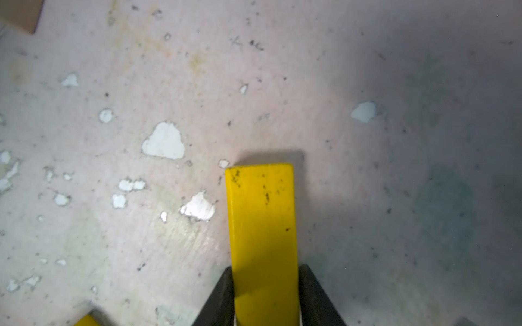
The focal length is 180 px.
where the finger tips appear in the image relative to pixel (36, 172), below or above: below
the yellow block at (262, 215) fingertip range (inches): 1.4
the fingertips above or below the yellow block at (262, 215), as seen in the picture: below
